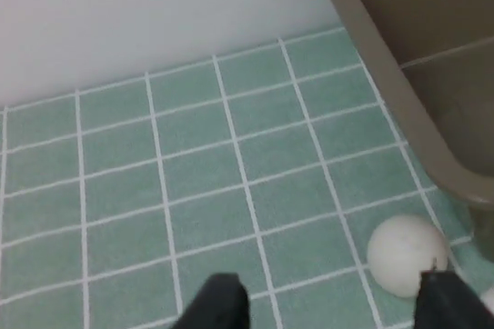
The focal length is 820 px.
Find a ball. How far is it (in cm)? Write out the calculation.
Location: (408, 243)
Edge pixels: (374, 280), (435, 227)
Size in pixels = √((435 - 374)² + (280 - 227)²) = 81 px
Physical size ≈ 3.9 cm
Depth = focal length × physical size / size in pixels = 820 × 3.9 / 81 = 39.5 cm
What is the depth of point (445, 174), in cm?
35.1
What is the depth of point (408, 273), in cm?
39.4
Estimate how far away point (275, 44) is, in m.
0.578
